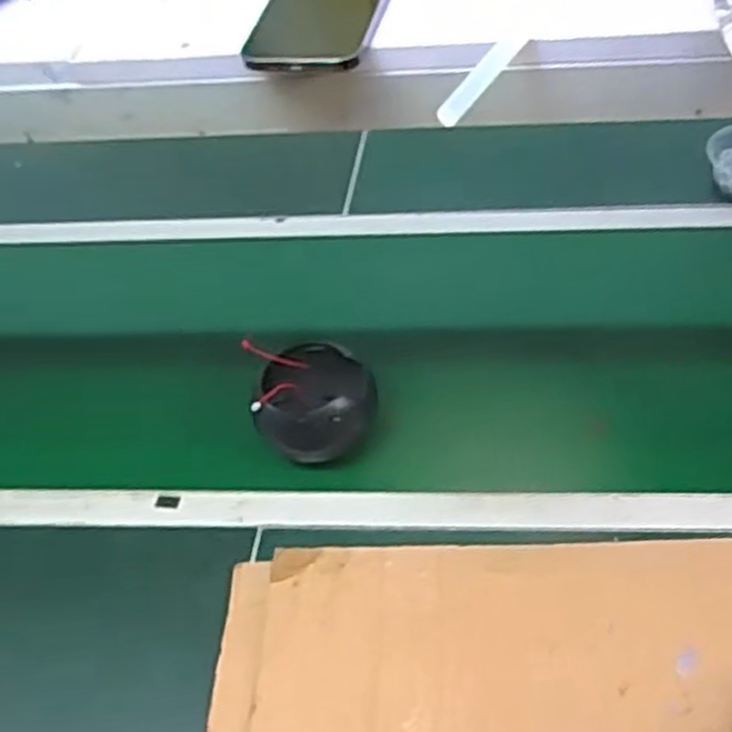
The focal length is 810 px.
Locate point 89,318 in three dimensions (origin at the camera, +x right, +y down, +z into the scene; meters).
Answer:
(-0.548, -0.097, 1.728)

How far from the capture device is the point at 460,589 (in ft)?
2.49

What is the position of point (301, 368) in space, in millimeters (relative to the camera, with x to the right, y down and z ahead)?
(-65, 2, 885)

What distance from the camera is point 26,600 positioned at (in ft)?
2.84

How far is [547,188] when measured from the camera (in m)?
1.26

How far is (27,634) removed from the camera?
85.1cm

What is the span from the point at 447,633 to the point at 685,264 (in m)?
0.73

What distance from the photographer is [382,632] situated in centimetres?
75.0

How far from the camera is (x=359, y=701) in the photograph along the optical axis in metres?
0.72

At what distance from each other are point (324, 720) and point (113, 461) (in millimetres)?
727

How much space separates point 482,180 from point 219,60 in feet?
2.72

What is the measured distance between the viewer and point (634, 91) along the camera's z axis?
465mm

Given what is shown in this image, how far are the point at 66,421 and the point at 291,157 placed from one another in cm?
52.8

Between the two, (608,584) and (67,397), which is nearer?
(608,584)

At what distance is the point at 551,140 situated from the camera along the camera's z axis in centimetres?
123.4

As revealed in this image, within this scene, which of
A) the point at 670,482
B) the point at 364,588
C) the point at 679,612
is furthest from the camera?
the point at 670,482

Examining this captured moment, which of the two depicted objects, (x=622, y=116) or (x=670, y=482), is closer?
(x=622, y=116)

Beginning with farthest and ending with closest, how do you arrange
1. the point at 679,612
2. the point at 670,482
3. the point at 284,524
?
the point at 670,482
the point at 284,524
the point at 679,612

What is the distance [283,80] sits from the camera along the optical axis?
485 millimetres

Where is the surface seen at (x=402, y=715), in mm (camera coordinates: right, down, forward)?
(34, 303, 705)

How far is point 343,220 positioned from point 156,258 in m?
0.69

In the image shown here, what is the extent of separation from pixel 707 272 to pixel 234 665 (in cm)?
86.0

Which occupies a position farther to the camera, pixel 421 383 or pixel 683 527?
pixel 421 383
